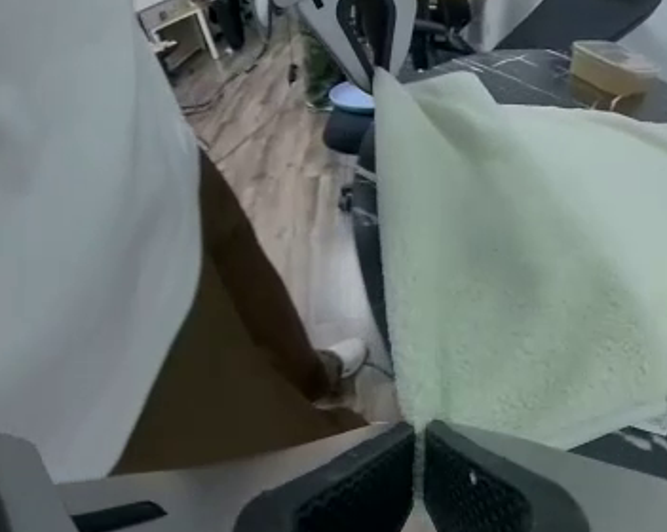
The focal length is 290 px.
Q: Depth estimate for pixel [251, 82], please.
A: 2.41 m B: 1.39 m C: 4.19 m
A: A
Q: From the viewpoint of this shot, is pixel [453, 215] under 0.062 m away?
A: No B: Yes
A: A
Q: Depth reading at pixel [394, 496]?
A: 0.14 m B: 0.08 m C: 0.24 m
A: B
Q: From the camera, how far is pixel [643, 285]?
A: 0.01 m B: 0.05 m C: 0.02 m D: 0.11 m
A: D
